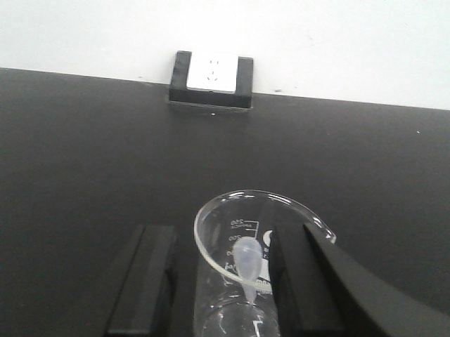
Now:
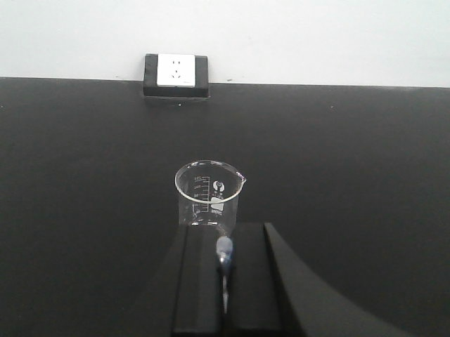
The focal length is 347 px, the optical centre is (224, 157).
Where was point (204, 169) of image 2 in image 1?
[253, 207]
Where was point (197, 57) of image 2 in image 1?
[241, 58]
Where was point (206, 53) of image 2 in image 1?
[252, 54]
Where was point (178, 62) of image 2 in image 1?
[217, 62]
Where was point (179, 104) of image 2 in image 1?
[213, 114]
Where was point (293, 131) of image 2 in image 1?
[370, 160]
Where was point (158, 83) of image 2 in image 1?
[188, 86]
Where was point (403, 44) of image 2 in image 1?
out of view
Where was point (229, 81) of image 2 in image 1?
[277, 91]
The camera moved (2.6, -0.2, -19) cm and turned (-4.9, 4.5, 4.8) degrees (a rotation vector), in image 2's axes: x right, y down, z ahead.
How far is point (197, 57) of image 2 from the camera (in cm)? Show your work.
Match in image 1: (241, 58)
Lens distortion: small
With the camera's turn undone = (241, 58) rotated by (4.9, -4.5, -4.8) degrees = (204, 25)
Disparity in y = 25 - 57 = -32 px
Pixels from centre = 25 - 157 = -132 px
Depth = (focal length × move down - pixels from centre × move ahead) / disparity = (347 × (-0.2) - (-132) × (-19)) / (-32) = (-69.4 - 2508) / (-32) = -2577.4 / (-32) = 80.5 cm
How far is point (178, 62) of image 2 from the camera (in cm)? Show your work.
Match in image 1: (217, 62)
Lens distortion: small
With the camera's turn undone = (217, 62) rotated by (4.9, -4.5, -4.8) degrees = (180, 31)
Disparity in y = 31 - 62 = -31 px
Pixels from centre = 31 - 157 = -126 px
Depth = (focal length × move down - pixels from centre × move ahead) / disparity = (347 × (-0.2) - (-126) × (-19)) / (-31) = (-69.4 - 2394) / (-31) = -2463.4 / (-31) = 79.5 cm
